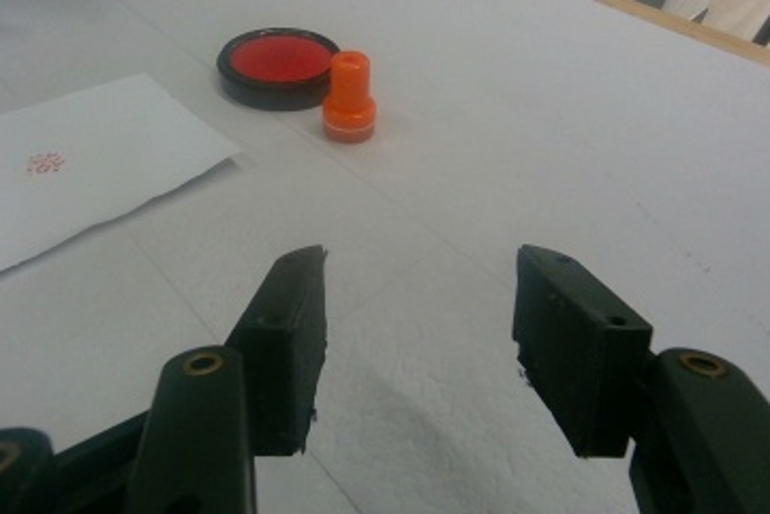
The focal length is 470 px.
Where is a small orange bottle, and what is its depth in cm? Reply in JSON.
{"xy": [351, 110], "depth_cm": 21.8}
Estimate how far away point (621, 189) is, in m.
0.220
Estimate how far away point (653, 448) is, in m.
0.066
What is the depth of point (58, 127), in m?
0.220
